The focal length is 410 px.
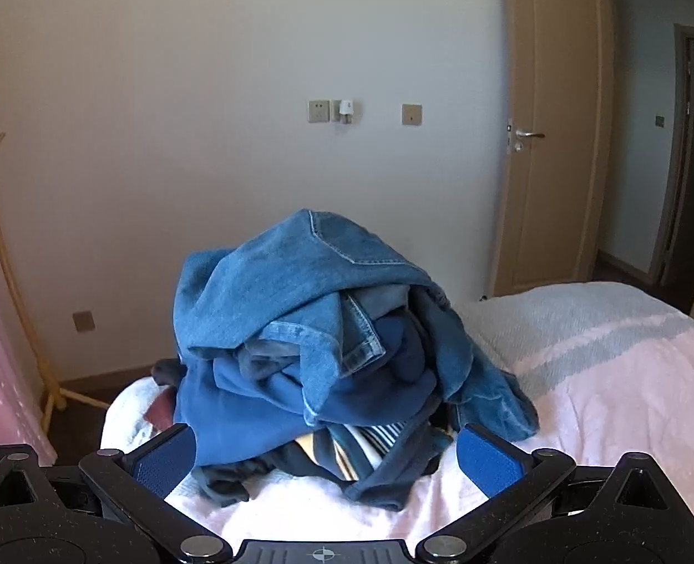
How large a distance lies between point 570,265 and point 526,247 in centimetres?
39.4

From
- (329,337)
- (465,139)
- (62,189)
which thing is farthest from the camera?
(465,139)

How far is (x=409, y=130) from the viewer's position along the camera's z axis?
1.506m

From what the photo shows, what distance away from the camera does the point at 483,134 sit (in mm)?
1617

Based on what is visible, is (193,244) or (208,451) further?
(193,244)

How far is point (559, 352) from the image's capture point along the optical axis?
0.670 meters

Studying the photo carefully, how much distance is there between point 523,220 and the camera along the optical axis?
5.848 ft

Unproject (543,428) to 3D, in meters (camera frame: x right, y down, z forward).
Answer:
(0.276, 0.194, 0.506)

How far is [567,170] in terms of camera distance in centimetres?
177.3

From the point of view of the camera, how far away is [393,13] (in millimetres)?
1307

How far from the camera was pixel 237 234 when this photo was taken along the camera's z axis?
1.422 metres

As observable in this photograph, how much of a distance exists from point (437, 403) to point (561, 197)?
175.2cm

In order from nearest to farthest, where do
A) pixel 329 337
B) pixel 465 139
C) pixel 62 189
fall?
pixel 329 337 → pixel 62 189 → pixel 465 139

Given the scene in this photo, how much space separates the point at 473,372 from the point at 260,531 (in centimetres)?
31.1

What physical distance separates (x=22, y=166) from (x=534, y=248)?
213.4 cm

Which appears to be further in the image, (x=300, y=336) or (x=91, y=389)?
(x=91, y=389)

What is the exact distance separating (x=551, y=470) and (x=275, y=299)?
0.317 meters

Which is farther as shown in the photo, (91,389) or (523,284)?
(523,284)

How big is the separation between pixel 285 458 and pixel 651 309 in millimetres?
942

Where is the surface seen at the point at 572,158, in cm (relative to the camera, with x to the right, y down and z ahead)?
(109.1, -62.2, 175.8)

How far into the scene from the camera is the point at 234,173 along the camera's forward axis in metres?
1.343

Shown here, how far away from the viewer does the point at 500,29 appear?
1.452m

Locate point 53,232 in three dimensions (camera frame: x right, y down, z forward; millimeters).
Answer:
(-982, -199, 1158)
